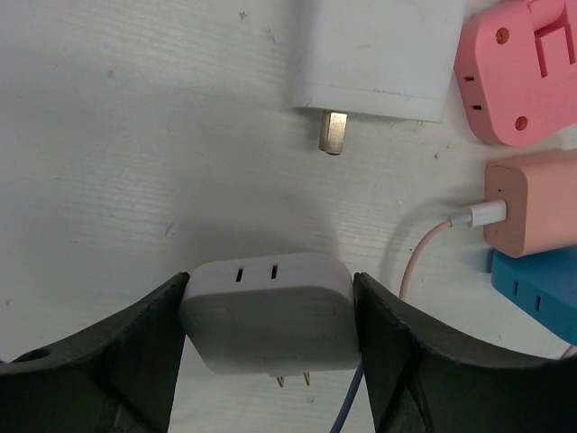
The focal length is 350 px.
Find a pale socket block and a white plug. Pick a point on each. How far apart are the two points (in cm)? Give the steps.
Pale socket block: at (265, 311), depth ≈ 11.6 cm
White plug: at (374, 54), depth ≈ 11.5 cm
Offset in the image plane ≈ 9.2 cm
Depth offset = 11.6 - 11.5 = 0.1 cm
Distance = √(offset in the image plane² + depth offset²) = √(9.2² + 0.1²) = 9.2 cm
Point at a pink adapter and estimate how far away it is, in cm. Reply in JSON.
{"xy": [518, 72], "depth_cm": 13.8}
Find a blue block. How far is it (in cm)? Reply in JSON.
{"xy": [536, 285], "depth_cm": 14.5}
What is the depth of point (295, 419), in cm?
19.6
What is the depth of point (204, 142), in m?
0.146
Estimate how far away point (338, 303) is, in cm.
11.4
